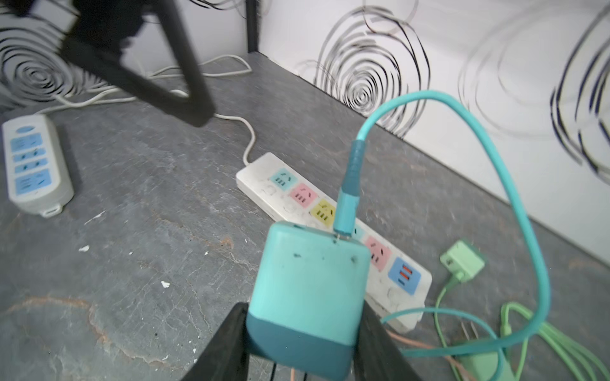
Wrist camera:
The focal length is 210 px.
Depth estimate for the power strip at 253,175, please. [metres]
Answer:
0.339 m
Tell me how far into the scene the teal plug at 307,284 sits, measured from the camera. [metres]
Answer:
0.077 m
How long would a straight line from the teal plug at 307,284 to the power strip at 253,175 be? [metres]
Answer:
0.277 m
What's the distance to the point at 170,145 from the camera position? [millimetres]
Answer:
398 mm
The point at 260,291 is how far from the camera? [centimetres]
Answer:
7.8 cm
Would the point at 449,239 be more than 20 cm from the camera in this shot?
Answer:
yes
